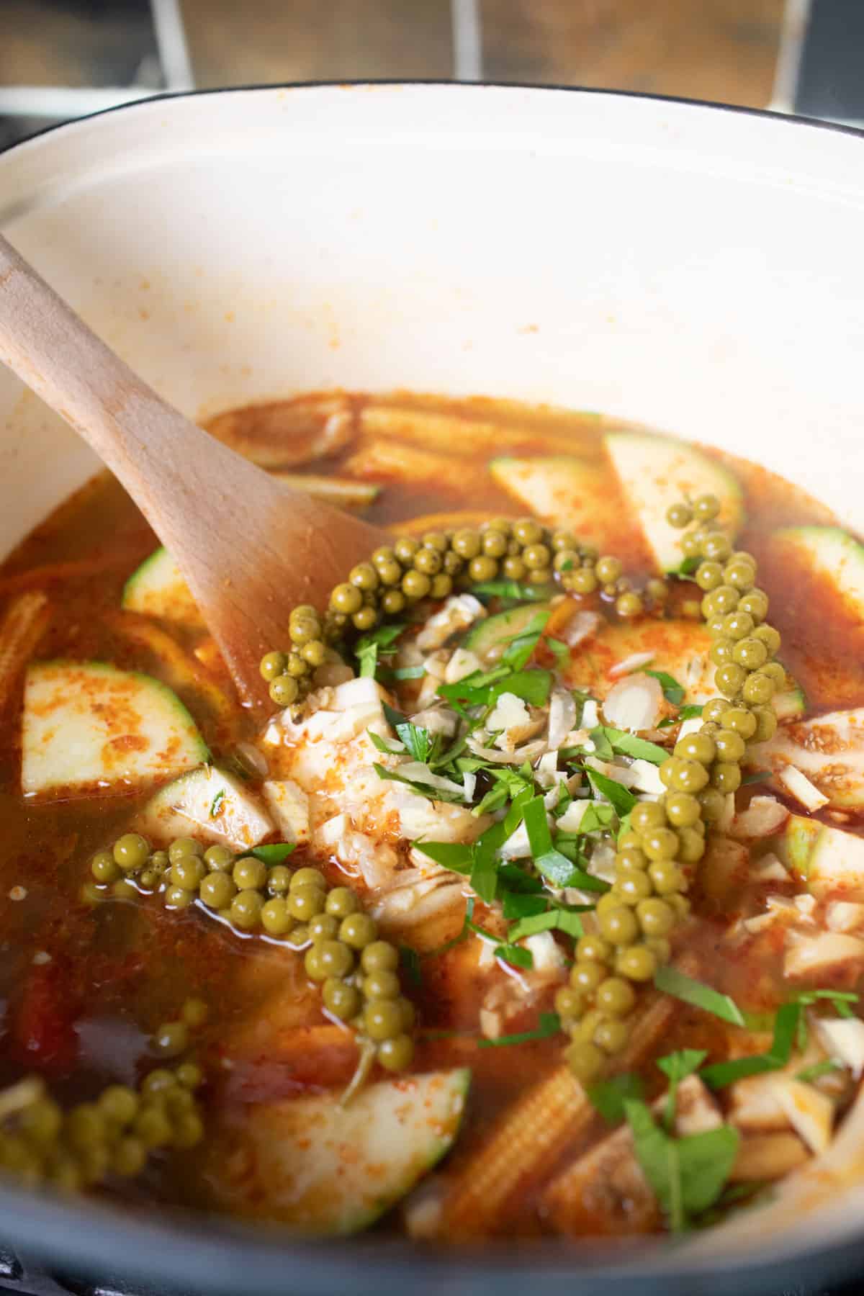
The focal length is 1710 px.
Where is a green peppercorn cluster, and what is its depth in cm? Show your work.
Location: (680, 806)
Endpoints: (587, 1076), (753, 557)
Apparent span = √((753 − 587)² + (1076 − 557)²) = 545 px
True span ≈ 10.6 cm
Depth = focal length × true span ÷ apparent span = 1710 × 10.6 ÷ 545 = 33.3 cm
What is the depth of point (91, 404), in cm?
38.0
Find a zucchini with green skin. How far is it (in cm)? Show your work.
Location: (333, 1153)
Endpoints: (209, 1187), (460, 1114)
Apparent span = √((460 − 209)² + (1187 − 1114)²) = 261 px
True span ≈ 4.8 cm
Depth = focal length × true span ÷ apparent span = 1710 × 4.8 ÷ 261 = 31.4 cm
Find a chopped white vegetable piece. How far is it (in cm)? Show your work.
Location: (806, 1111)
Endpoints: (783, 1076), (828, 1143)
Apparent span = √((828 − 783)² + (1143 − 1076)²) = 81 px
True span ≈ 1.5 cm
Depth = focal length × true span ÷ apparent span = 1710 × 1.5 ÷ 81 = 31.7 cm
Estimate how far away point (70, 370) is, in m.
0.378
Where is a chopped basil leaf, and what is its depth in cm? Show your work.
Location: (682, 1164)
Endpoints: (625, 1103), (716, 1200)
Apparent span = √((716 − 625)² + (1200 − 1103)²) = 133 px
True span ≈ 2.3 cm
Depth = focal length × true span ÷ apparent span = 1710 × 2.3 ÷ 133 = 29.6 cm
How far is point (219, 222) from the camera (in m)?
0.431
